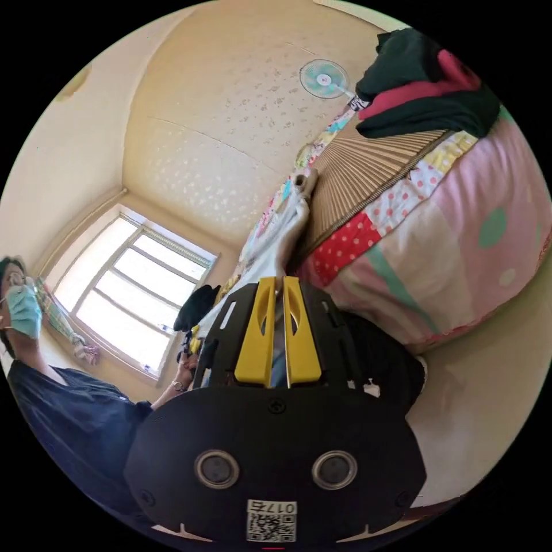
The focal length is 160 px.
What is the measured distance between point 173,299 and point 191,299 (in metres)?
1.42

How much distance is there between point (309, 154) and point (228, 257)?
2.23 m

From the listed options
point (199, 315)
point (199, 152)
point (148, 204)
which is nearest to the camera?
point (199, 315)

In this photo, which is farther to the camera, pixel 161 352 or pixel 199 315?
pixel 161 352

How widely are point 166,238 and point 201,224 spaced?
0.78 m

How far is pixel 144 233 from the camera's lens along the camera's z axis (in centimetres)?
252.6

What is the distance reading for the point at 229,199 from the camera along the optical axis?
2372mm

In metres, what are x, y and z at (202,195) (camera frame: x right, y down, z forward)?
(-1.270, -1.487, 2.363)

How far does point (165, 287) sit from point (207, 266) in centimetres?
89.2

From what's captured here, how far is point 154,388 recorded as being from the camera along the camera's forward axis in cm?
144.1

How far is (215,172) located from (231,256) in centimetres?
151.2

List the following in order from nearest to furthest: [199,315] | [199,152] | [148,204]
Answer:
[199,315] < [199,152] < [148,204]

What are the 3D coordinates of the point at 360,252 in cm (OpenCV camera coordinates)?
(14.2, -5.0, 24.7)

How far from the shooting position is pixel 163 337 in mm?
1960

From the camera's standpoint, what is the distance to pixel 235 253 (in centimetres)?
304.3

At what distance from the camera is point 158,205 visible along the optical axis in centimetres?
255.3

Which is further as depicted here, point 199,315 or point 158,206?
point 158,206

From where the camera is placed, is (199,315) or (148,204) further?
(148,204)

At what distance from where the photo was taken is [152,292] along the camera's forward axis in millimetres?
2187

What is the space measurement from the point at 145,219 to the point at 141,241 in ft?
1.47

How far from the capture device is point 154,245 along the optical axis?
8.450 feet

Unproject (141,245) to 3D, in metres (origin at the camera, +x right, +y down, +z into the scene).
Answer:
(-2.618, -0.698, 2.413)

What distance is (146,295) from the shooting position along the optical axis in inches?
83.95
